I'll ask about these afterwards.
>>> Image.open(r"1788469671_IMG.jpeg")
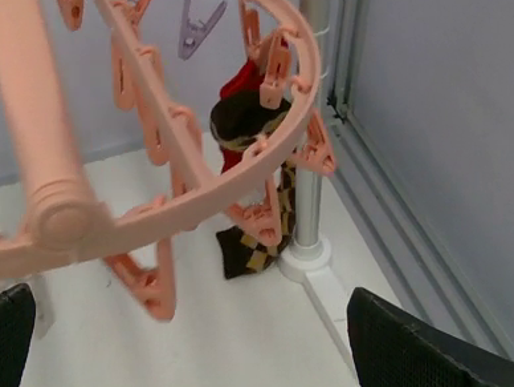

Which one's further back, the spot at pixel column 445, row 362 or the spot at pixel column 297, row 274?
the spot at pixel column 297, row 274

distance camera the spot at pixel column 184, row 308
approximately 54.3 cm

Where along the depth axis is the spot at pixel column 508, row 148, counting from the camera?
approximately 50.8 cm

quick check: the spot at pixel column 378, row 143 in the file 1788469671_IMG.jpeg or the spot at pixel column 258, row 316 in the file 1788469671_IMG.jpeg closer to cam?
the spot at pixel column 258, row 316 in the file 1788469671_IMG.jpeg

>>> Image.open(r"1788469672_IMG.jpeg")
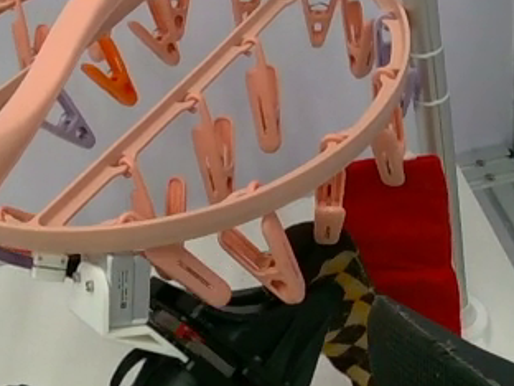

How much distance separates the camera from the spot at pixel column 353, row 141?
approximately 32.7 cm

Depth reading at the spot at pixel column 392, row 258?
approximately 43.1 cm

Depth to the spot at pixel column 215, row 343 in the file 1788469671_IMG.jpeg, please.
approximately 51.8 cm

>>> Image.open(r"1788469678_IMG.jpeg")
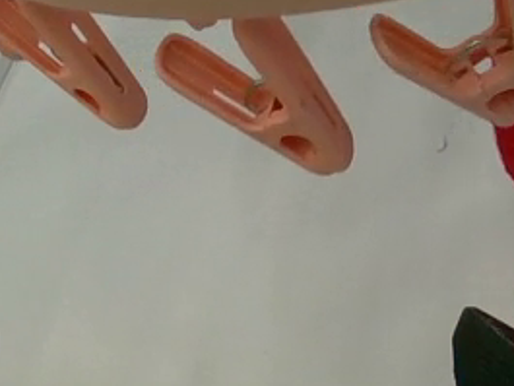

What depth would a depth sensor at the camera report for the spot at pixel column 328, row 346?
approximately 45.7 cm

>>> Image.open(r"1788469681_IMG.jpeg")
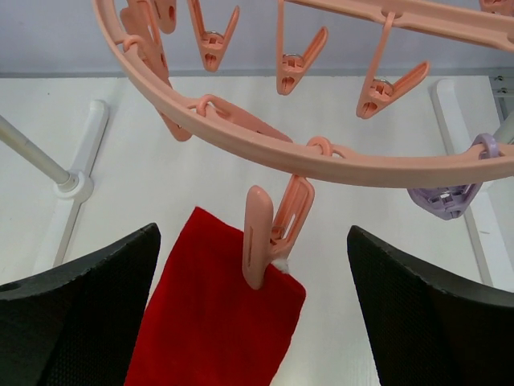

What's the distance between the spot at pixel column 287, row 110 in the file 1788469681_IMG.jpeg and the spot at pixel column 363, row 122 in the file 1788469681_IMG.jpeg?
approximately 13.5 cm

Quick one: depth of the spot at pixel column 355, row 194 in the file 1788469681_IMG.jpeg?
approximately 48.4 cm

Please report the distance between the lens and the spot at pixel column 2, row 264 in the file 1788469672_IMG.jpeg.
approximately 82.4 cm

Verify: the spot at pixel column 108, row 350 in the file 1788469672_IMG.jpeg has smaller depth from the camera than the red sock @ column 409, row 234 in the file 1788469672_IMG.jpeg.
no

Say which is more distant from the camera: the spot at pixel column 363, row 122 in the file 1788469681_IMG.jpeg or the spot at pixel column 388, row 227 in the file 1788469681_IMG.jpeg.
the spot at pixel column 363, row 122 in the file 1788469681_IMG.jpeg

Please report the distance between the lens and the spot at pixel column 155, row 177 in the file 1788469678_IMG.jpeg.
approximately 57.4 cm

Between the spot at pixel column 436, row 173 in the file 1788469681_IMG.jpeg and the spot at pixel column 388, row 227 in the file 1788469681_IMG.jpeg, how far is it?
approximately 36.7 cm

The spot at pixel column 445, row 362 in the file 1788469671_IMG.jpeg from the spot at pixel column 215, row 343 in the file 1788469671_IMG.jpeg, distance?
approximately 44.8 cm

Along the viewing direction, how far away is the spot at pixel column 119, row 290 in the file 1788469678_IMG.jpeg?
approximately 52.5 cm

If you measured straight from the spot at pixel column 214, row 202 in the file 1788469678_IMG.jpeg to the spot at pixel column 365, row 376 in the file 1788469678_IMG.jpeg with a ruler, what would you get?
approximately 17.3 cm

